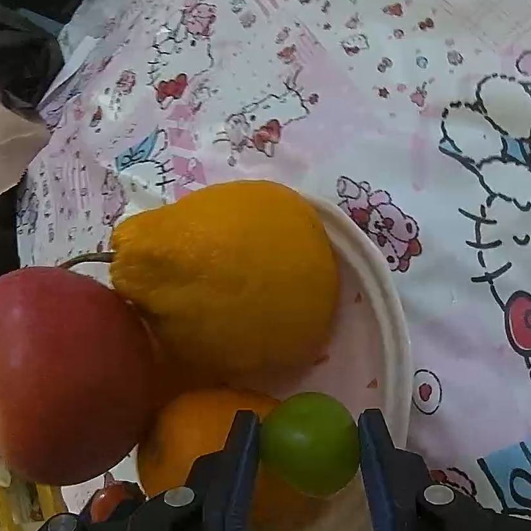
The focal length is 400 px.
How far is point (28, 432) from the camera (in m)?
0.096
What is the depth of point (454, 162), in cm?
15.8
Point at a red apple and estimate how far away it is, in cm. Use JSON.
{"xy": [64, 359], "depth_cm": 10.3}
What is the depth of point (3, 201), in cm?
41.2
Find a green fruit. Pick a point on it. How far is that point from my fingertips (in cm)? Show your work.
Where the fingertips would meet: at (311, 430), depth ≈ 12.9 cm
Green fruit: at (308, 437), depth ≈ 11.3 cm
Ahead = object depth - fingertip depth = 11.3 - 12.9 = -1.6 cm
Right of the fingertips ≈ -0.1 cm
Down from the fingertips ≈ -0.2 cm
Total distance = sqrt(ahead^2 + right^2 + down^2) = sqrt((-1.6)^2 + (-0.1)^2 + (-0.2)^2) = 1.6 cm
